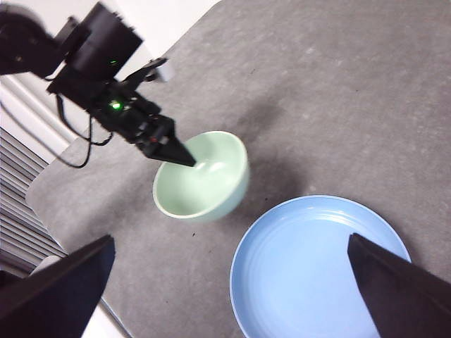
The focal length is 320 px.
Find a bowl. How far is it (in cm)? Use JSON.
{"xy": [205, 179], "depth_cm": 45.3}
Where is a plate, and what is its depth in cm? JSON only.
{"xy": [317, 267], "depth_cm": 37.6}
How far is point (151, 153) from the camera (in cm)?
39.3
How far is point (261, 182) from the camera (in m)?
0.49
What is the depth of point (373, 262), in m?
0.10
